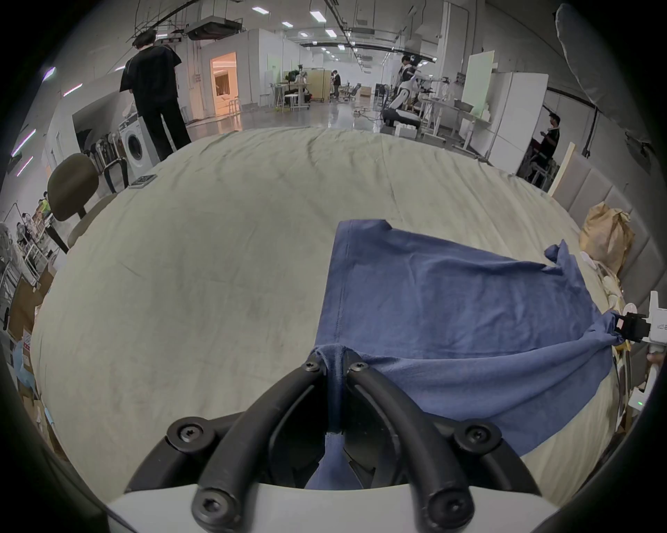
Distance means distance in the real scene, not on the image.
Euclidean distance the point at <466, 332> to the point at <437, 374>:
60 mm
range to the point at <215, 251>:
226 mm
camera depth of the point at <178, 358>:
139 mm
